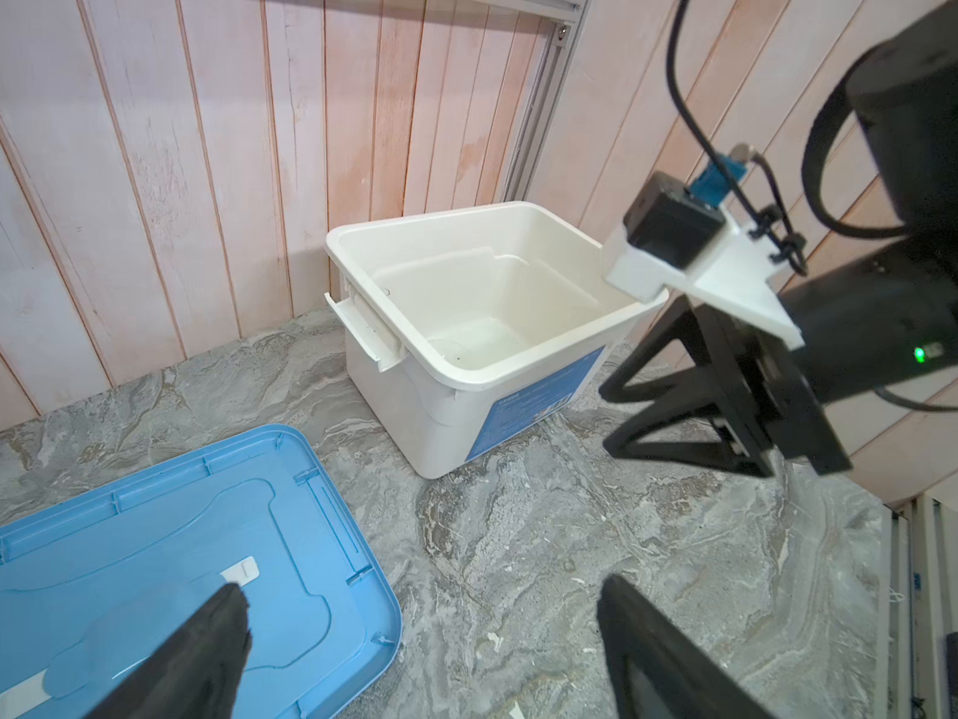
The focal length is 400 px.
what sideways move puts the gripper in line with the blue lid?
Left 29.4 cm.
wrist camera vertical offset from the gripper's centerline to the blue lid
Down 19.4 cm.
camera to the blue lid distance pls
Approx. 28.4 cm.
